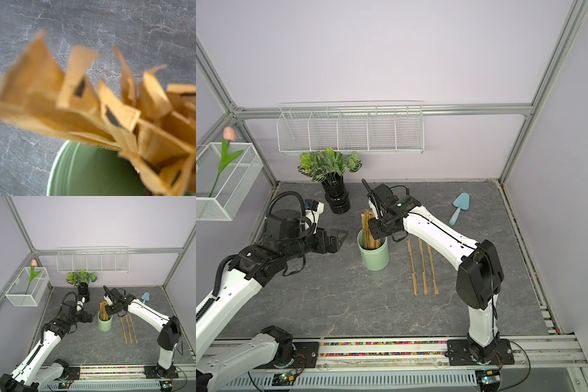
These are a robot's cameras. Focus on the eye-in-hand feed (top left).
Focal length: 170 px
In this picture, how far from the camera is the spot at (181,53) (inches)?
Depth: 8.8 in.

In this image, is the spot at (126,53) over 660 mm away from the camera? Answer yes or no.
No.

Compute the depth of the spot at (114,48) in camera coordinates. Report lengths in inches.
Roughly 10.9 in from the viewpoint.

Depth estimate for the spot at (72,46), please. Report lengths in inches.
Roughly 12.6 in from the viewpoint.

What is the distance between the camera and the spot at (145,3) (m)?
Somewhere near 0.255 m.

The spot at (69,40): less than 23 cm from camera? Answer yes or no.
No.

